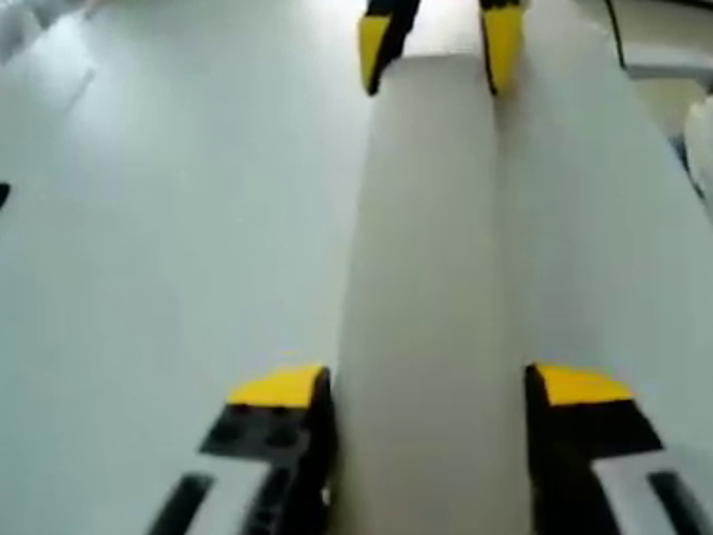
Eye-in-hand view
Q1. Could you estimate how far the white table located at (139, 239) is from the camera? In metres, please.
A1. The white table located at (139, 239) sits about 0.217 meters away.

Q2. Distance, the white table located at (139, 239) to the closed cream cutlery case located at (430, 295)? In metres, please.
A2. I get 0.186 meters.

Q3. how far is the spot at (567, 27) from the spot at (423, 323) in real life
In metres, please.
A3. My estimate is 0.294 meters.

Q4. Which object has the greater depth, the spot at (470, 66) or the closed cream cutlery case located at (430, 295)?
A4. The spot at (470, 66) lies farther out.

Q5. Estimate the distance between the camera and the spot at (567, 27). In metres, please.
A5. The camera is 0.248 meters from the spot at (567, 27).

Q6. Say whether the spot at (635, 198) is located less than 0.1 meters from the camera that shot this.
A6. No.

